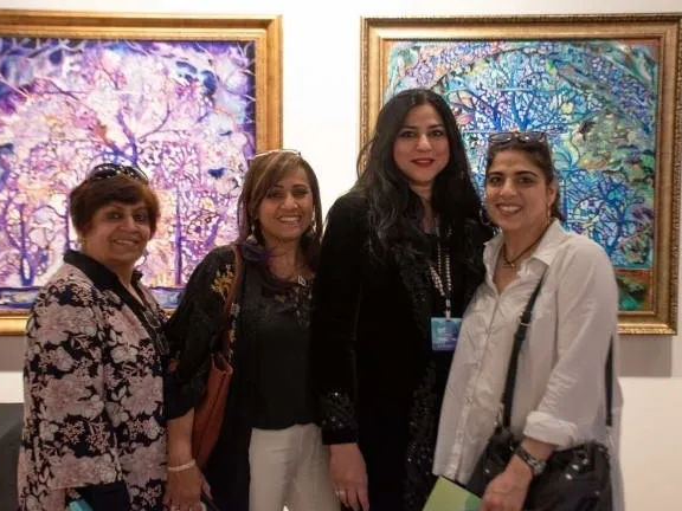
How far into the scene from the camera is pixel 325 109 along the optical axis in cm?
254

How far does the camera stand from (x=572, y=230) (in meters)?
2.54

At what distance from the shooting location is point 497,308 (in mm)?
1461

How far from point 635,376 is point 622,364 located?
0.08 m

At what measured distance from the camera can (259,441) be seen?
1.70 m

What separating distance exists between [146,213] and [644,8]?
2095 mm

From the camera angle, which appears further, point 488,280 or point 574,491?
point 488,280

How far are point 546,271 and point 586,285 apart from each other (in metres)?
0.10

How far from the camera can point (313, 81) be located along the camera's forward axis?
253 cm

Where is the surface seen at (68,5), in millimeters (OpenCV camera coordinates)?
(-1100, -1010, 2527)

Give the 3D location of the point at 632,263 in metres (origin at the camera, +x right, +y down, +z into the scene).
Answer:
(1.18, 0.03, 2.51)

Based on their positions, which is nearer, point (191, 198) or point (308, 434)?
point (308, 434)

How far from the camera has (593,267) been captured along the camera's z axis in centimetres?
134

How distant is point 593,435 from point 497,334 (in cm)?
30

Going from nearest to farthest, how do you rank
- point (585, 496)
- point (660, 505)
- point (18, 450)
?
point (585, 496) < point (18, 450) < point (660, 505)

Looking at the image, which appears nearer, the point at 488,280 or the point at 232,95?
the point at 488,280

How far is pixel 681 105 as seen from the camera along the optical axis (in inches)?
96.1

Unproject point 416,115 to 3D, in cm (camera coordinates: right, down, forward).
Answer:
(20, -37, 166)

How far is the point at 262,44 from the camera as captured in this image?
2488 millimetres

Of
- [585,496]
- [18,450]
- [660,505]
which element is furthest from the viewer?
[660,505]

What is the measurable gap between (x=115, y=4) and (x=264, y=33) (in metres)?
0.62

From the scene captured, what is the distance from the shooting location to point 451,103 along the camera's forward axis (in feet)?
8.20

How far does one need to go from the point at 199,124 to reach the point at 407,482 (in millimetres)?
1621
